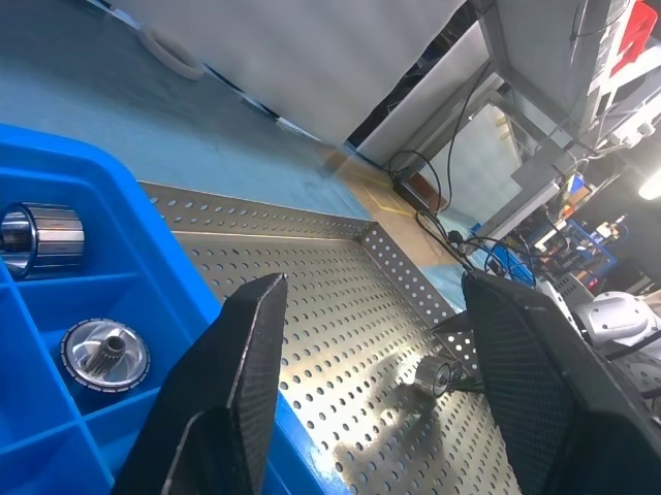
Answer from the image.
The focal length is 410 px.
Prompt: what is distance of the spot at pixel [165, 14] to the camera
Response: Roughly 56.0 cm

Prompt: By how much does the camera's distance to the spot at pixel [418, 178] exceed its distance to the spot at pixel [48, 233]?
Response: Roughly 101.9 cm

Prompt: Which of the spot at pixel [594, 344] or the spot at pixel [228, 352] is the shorter distance from the camera?
Response: The spot at pixel [228, 352]

Prompt: Let me check the distance from the spot at pixel [298, 165] to the spot at pixel [466, 402].
Response: Roughly 41.3 cm

Prompt: Is the distance from the camera to the spot at pixel [298, 165] greater than the distance to the spot at pixel [466, 402]? Return a boolean.
Response: True

Prompt: Distance from the spot at pixel [165, 14] to the spot at pixel [228, 352]?
Response: Roughly 63.7 cm

Prompt: Q: distance between the spot at pixel [594, 344] and the spot at pixel [48, 233]?
Response: Roughly 49.5 cm

